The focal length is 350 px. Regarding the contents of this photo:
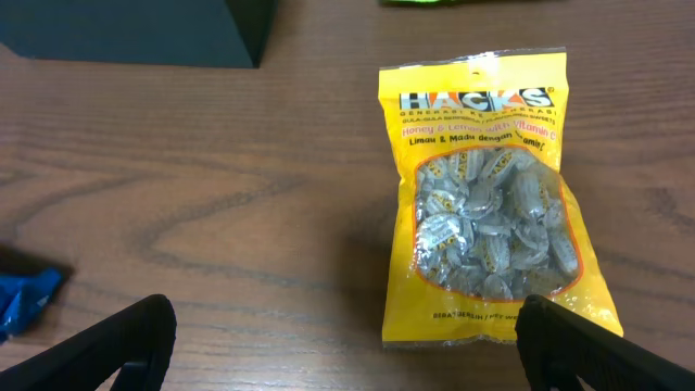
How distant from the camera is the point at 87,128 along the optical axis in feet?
0.840

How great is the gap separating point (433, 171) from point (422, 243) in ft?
0.126

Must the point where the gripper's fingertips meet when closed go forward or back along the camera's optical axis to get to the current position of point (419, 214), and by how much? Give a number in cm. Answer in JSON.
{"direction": "forward", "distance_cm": 8.7}

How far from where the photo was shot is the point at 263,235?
21.5cm

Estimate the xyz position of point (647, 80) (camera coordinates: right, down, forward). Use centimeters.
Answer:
(20.3, -7.6, 23.4)

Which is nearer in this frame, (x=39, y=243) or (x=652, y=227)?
(x=652, y=227)

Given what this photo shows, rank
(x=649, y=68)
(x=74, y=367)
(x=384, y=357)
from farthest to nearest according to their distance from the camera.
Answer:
(x=649, y=68) > (x=384, y=357) > (x=74, y=367)

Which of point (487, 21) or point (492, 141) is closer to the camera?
point (492, 141)

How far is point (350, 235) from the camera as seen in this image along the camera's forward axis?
211mm

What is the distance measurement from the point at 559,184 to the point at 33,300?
0.296m

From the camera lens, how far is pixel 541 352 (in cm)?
8.5

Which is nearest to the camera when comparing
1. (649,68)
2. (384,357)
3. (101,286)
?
(384,357)

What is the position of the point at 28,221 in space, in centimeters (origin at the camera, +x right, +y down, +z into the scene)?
(-20.9, 1.8, 23.1)

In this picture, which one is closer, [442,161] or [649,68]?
[442,161]

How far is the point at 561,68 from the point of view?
0.697ft

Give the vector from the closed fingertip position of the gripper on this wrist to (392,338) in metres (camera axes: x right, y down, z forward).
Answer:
(0.025, 0.039, 0.084)

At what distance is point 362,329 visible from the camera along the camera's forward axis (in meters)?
0.191

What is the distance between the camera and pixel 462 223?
180 millimetres

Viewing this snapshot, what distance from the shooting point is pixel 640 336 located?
0.179 meters

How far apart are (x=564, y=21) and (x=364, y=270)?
23.6cm

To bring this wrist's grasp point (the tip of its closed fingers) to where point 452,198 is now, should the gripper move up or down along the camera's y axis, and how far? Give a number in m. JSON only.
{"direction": "up", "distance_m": 0.033}

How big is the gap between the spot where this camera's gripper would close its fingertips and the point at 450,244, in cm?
10.0

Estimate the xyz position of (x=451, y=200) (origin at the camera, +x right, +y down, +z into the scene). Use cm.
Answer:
(5.5, 0.3, 18.2)

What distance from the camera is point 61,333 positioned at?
0.202 m

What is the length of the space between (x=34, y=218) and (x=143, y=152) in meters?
0.081

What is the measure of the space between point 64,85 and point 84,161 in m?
0.077

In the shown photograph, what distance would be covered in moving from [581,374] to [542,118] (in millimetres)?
161
